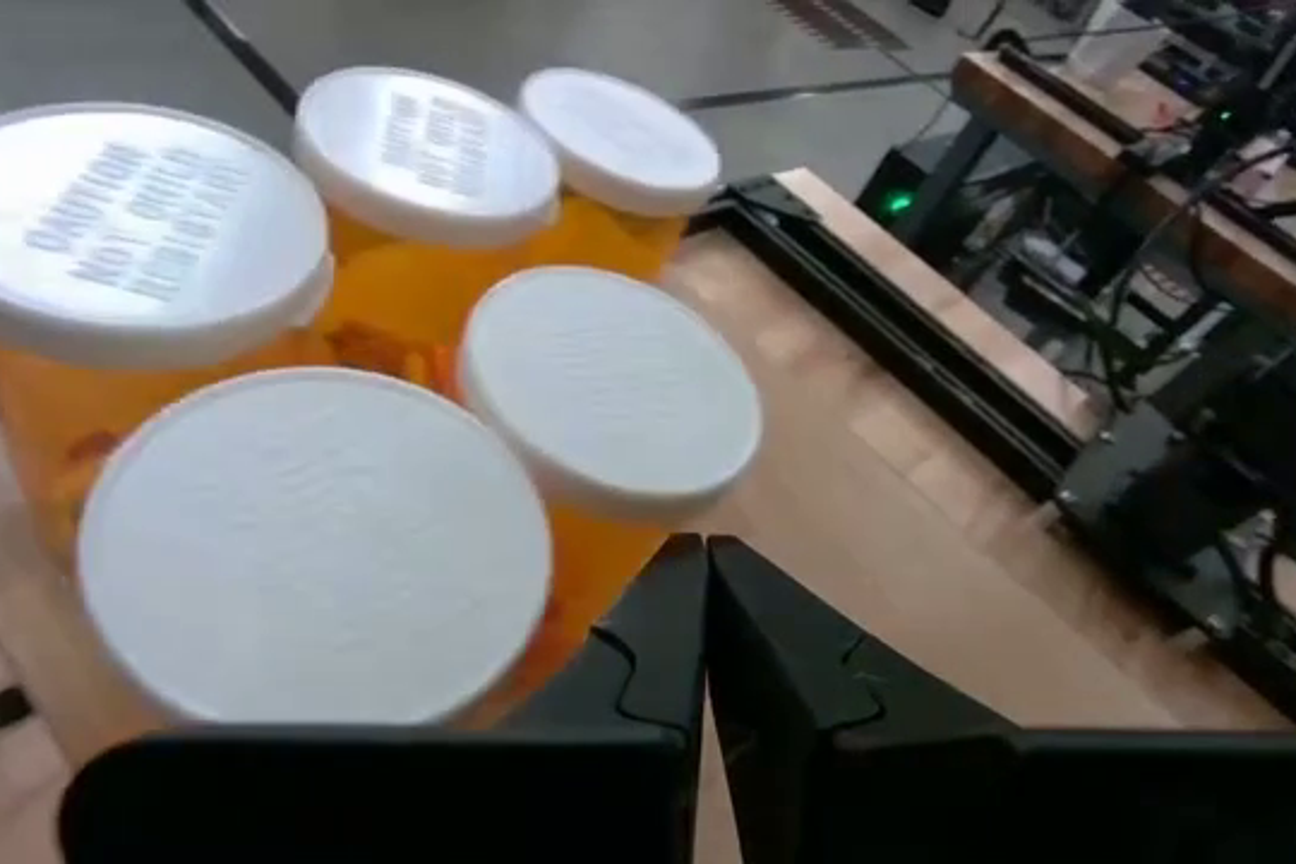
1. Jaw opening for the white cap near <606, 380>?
1.7 in.
